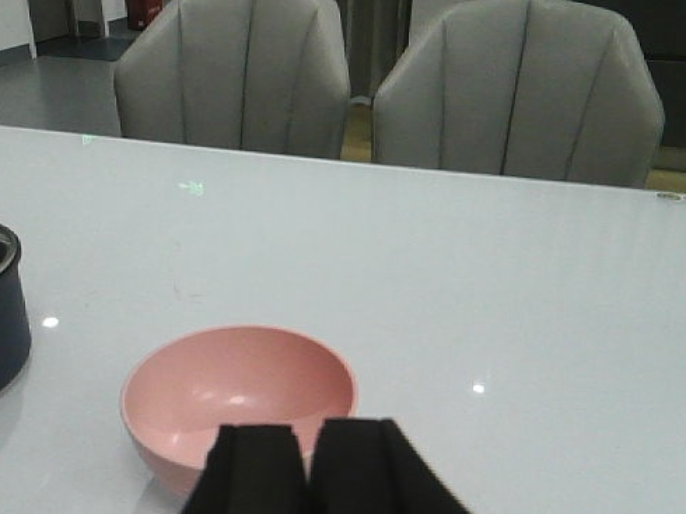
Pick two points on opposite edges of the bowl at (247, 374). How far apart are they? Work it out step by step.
Physical size ≈ 13.4 cm
Edges: (129, 430), (349, 369)
Size in the image = sqrt((349 - 129)^2 + (430 - 369)^2) = 228 px
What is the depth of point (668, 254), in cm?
67.0
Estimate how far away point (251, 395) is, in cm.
44.4
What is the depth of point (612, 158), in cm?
111.1
